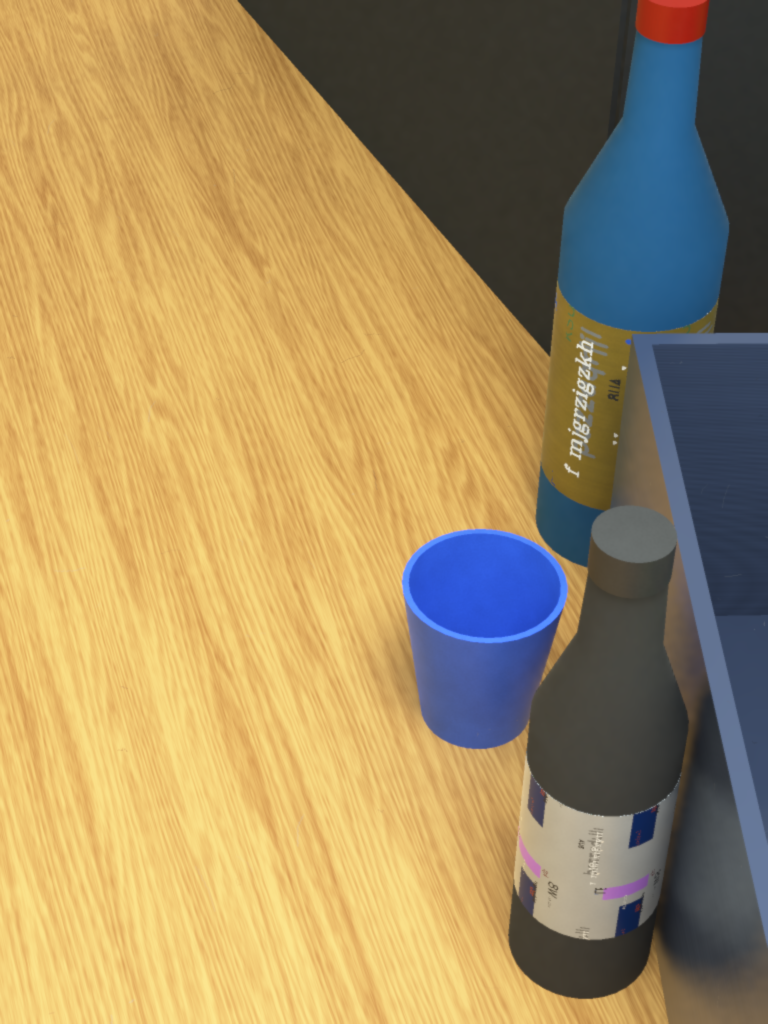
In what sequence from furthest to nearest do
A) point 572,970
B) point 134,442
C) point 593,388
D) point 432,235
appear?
point 432,235
point 134,442
point 593,388
point 572,970

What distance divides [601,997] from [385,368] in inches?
17.00

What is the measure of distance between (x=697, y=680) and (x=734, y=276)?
1.406ft

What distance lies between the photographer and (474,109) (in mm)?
1191

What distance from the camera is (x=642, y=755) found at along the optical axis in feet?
2.527

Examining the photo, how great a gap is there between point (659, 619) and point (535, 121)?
45.4 cm

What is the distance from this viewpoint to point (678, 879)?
0.829m

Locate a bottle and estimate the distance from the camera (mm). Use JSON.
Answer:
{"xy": [602, 773], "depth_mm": 771}

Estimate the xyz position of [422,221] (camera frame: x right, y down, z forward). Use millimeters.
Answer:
(24, -179, 1291)

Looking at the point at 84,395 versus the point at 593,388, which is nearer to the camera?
the point at 593,388

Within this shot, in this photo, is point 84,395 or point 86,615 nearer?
point 86,615

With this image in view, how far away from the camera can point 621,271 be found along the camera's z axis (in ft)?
3.081

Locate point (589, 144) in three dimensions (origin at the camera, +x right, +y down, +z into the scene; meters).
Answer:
(0.106, -0.189, 1.078)

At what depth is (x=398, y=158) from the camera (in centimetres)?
131.1

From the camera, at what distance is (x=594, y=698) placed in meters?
0.762

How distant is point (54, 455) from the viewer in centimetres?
111.6

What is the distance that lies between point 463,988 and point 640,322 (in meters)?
0.309

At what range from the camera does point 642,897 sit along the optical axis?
82.9 centimetres
